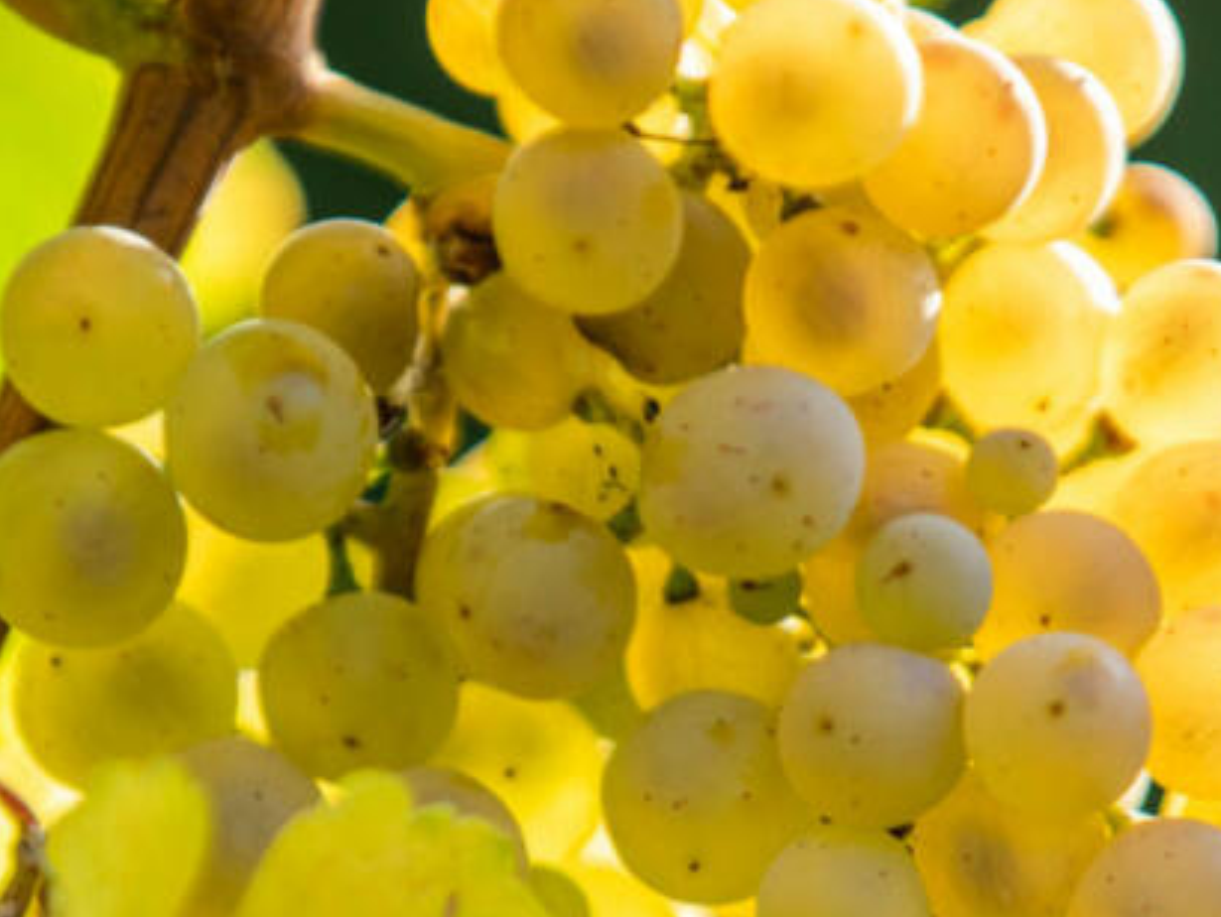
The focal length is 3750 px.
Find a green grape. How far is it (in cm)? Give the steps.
Location: (748, 471)
Endpoints: (644, 525), (853, 418)
Span in the image = √((853 − 644)² + (525 − 418)²) = 235 px
True span ≈ 1.4 cm
Depth = focal length × true span / span in the image = 3750 × 1.4 / 235 = 22.3 cm
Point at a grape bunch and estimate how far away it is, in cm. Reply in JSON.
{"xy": [778, 593], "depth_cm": 24.2}
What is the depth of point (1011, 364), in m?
0.25
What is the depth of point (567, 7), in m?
0.23
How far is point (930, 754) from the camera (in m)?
0.23
